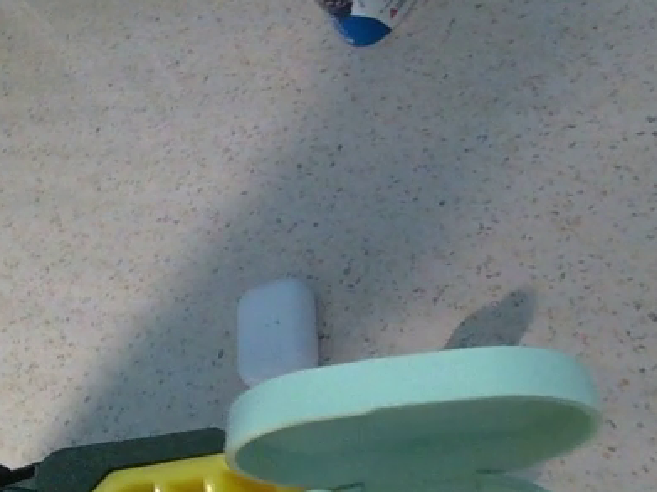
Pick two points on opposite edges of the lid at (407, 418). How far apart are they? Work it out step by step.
True size ≈ 5.4 cm
Endpoints: (227, 438), (595, 398)
Apparent size = √((595 − 227)² + (438 − 398)²) = 370 px
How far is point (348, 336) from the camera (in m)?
0.346
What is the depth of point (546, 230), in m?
0.325
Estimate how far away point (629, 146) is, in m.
0.325
